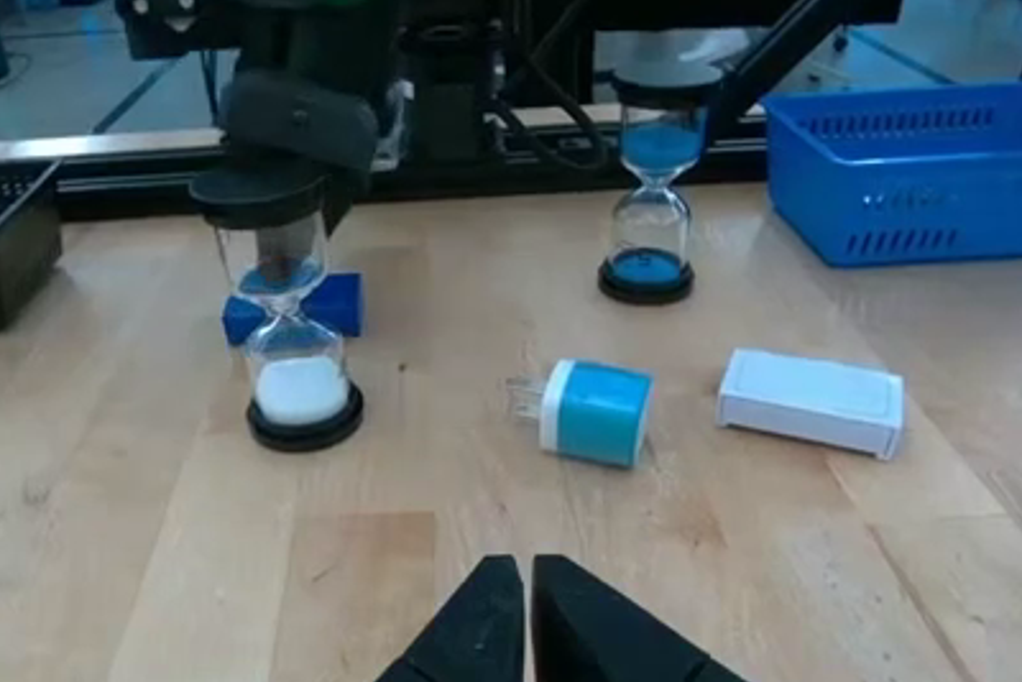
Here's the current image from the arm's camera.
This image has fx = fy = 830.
Prompt: Name the side of the white block at (811, 397) where the light-blue plug is, left or right.
Response: Left

Prompt: If this picture were rotated 180 degrees, would the light-blue plug end up to the right or left of the white block at (811, 397)?
Response: Right

